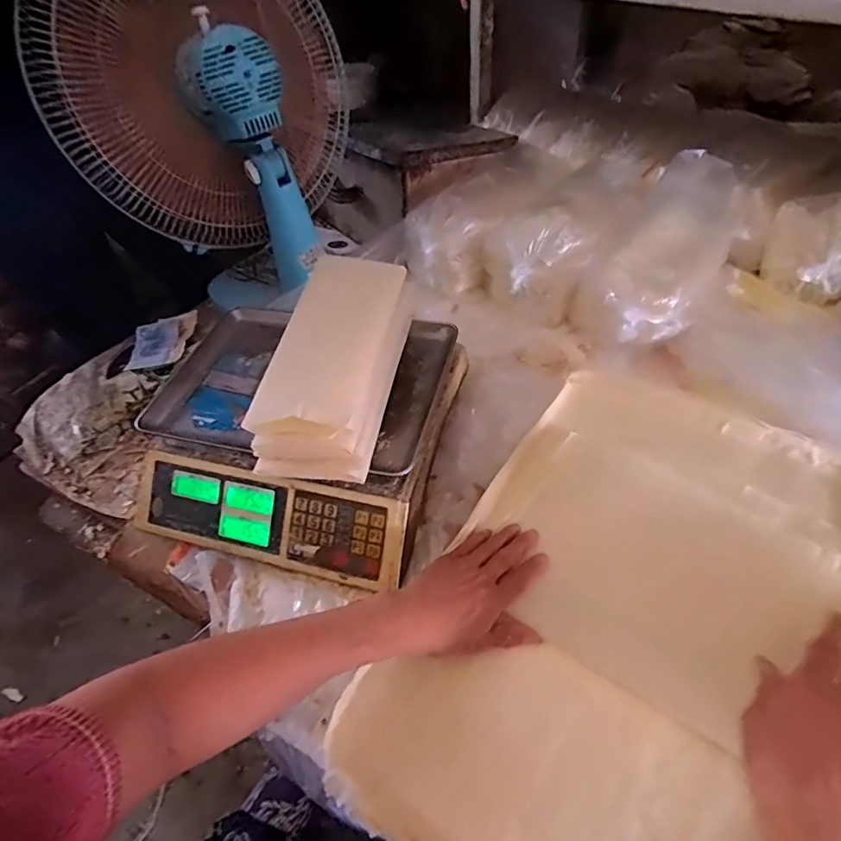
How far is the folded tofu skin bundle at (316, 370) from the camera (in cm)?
53.0
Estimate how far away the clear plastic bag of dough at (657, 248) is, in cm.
70.8
